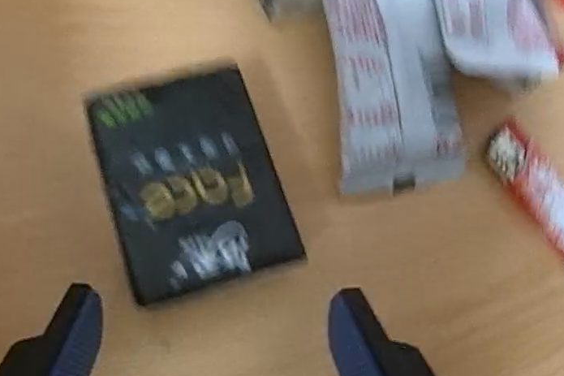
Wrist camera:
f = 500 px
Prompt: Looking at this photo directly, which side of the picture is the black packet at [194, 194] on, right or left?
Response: left

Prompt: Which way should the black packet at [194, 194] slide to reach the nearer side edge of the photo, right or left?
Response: left

